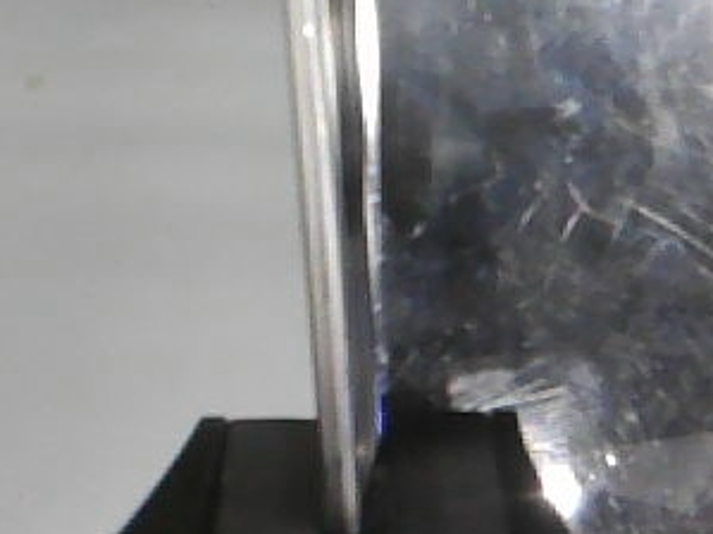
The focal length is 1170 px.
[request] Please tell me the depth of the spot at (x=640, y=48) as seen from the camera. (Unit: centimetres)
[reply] Roughly 15.5 cm.
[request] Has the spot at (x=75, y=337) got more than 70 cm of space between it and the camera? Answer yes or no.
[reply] yes
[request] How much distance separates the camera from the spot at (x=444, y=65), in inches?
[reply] Close to 5.9 in.
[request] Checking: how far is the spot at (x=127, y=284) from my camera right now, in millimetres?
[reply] Depth: 1502 mm.
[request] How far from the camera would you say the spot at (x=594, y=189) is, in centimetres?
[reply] I'd estimate 15.8 cm.
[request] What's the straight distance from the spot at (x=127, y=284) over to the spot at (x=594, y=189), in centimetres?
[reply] Looks like 138.2 cm.
